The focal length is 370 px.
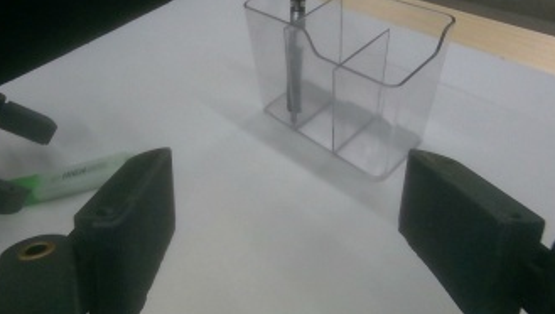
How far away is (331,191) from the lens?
0.886ft

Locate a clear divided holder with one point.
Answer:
[353, 71]

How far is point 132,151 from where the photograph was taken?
1.034ft

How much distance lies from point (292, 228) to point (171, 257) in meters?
0.08

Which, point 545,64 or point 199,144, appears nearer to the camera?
point 199,144

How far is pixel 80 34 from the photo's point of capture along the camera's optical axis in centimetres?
67.4

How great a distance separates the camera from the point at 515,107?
1.014ft

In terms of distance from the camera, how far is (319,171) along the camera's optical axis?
283mm

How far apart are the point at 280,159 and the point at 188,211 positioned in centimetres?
8.3

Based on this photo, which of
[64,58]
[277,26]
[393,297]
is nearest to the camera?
[393,297]

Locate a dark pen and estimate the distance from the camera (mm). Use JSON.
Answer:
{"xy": [297, 31], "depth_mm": 232}

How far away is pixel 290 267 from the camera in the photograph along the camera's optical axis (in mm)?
234

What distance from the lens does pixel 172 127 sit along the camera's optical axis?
331 millimetres

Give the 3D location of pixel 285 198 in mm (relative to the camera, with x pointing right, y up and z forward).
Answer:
(6, -30, 269)

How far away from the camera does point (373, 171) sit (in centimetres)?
27.1

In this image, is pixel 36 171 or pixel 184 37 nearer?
pixel 36 171

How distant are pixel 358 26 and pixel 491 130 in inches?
5.25

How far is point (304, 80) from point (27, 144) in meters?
0.27

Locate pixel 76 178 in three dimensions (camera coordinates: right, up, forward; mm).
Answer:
(-161, -17, 283)
